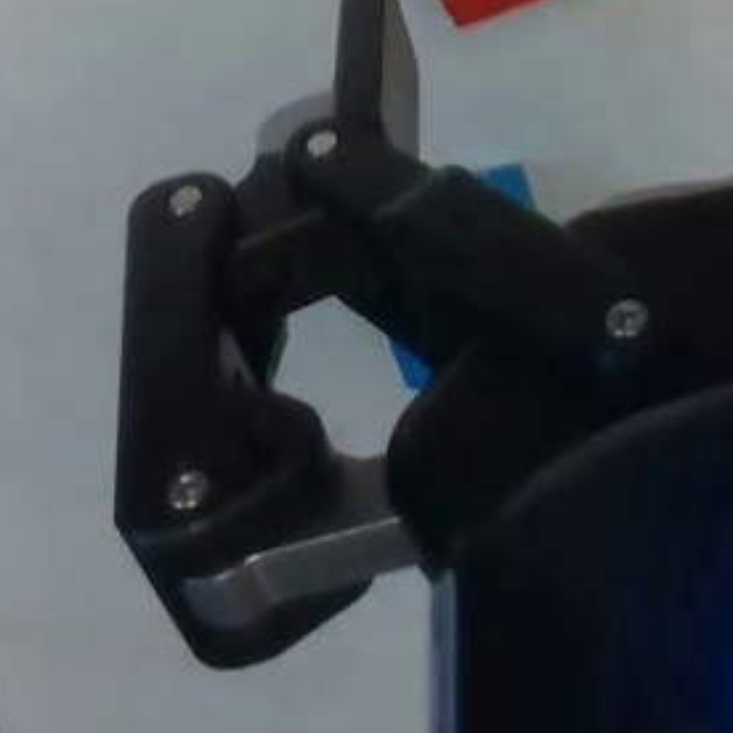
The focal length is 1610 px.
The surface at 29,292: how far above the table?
0 mm
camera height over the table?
431 mm
